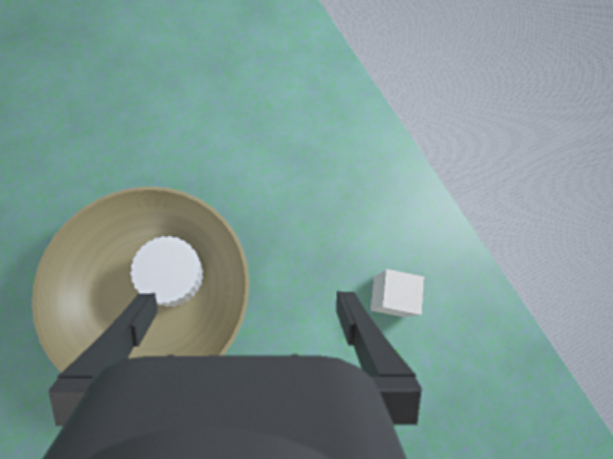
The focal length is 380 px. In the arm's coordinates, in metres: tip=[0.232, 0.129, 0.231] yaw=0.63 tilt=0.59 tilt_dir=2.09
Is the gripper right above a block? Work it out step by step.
Block: at (396, 293)
Spot straight below the gripper: (243, 322)
Gap right in the picture ≈ 0.125 m
Gap up in the picture ≈ 0.020 m
Picture right, in the arm's axes = (cos(yaw), sin(yaw)) = (cos(0.63), sin(0.63)) = (0.808, 0.589)
Picture up, in the arm's axes = (-sin(yaw), cos(yaw)) = (-0.589, 0.808)
Move = gap right * picture right + gap up * picture up = 0.125 * (0.808, 0.589) + 0.020 * (-0.589, 0.808) = (0.089, 0.090) m
Target = tip + move = (0.232, 0.129) + (0.089, 0.090) = (0.321, 0.219) m
Distance to move = sqrt(0.089^2 + 0.090^2) = 0.127 m
Lined up (within 0.02 m)? 0.127 >= 0.02, so no
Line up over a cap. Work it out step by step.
Cap: at (168, 271)
Spot straight below the gripper: (243, 322)
Gap right in the picture ≈ -0.060 m
Gap up in the picture ≈ 0.038 m
Picture right, in the arm's axes = (cos(yaw), sin(yaw)) = (cos(0.63), sin(0.63)) = (0.808, 0.589)
Picture up, in the arm's axes = (-sin(yaw), cos(yaw)) = (-0.589, 0.808)
Move = gap right * picture right + gap up * picture up = -0.060 * (0.808, 0.589) + 0.038 * (-0.589, 0.808) = (-0.071, -0.005) m
Target = tip + move = (0.232, 0.129) + (-0.071, -0.005) = (0.161, 0.124) m
Distance to move = sqrt((-0.071)^2 + (-0.005)^2) = 0.071 m
Lined up to begin with (within 0.02 m)? 0.071 >= 0.02, so no
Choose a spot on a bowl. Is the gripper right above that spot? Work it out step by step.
Bowl: at (103, 286)
Spot straight below the gripper: (243, 322)
Gap right in the picture ≈ -0.120 m
Gap up in the picture ≈ 0.031 m
Picture right, in the arm's axes = (cos(yaw), sin(yaw)) = (cos(0.63), sin(0.63)) = (0.808, 0.589)
Picture up, in the arm's axes = (-sin(yaw), cos(yaw)) = (-0.589, 0.808)
Move = gap right * picture right + gap up * picture up = -0.120 * (0.808, 0.589) + 0.031 * (-0.589, 0.808) = (-0.115, -0.046) m
Target = tip + move = (0.232, 0.129) + (-0.115, -0.046) = (0.117, 0.083) m
Distance to move = sqrt((-0.115)^2 + (-0.046)^2) = 0.124 m
Lined up (within 0.02 m)? 0.124 >= 0.02, so no
